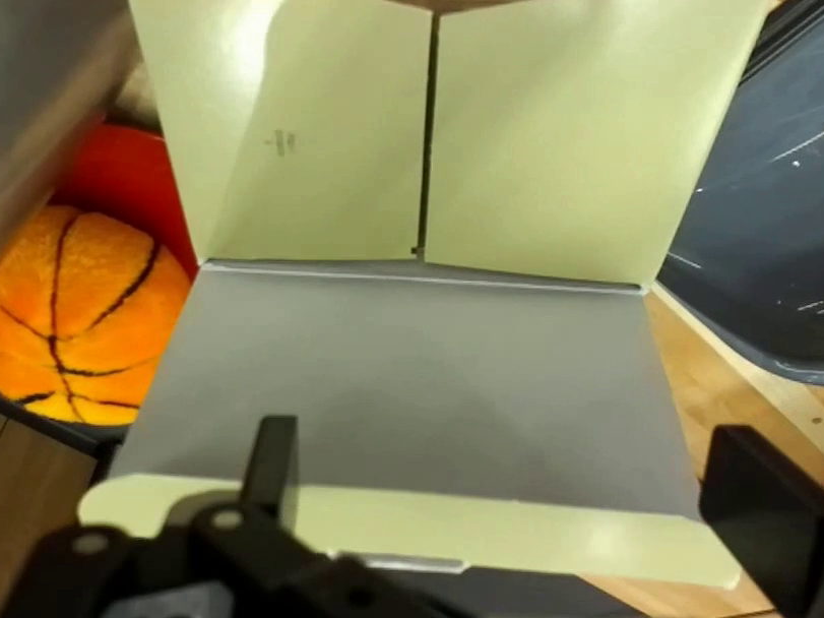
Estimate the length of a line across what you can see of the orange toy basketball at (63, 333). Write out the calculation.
Real size ≈ 12.6 cm
Edges: (31, 411), (112, 218)
Apparent size = √((112 - 31)² + (411 - 218)²) = 209 px
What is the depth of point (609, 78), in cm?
18.9
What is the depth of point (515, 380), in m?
0.210
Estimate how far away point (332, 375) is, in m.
0.211
